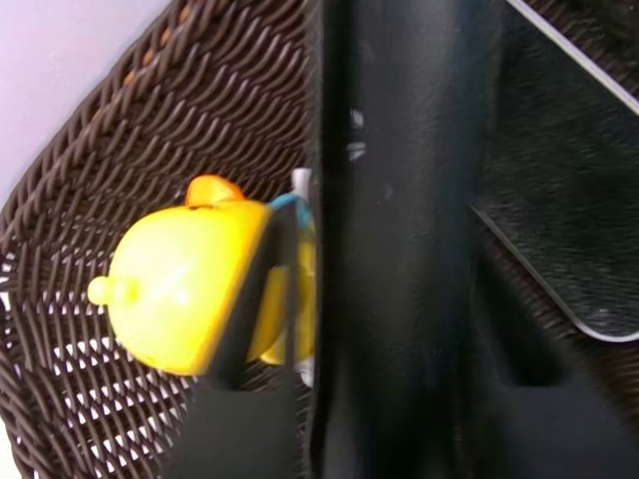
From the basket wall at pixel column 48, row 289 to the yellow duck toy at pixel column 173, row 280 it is 142 mm.
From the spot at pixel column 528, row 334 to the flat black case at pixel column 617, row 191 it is 134 mm.
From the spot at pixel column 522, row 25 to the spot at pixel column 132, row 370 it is 230 mm.
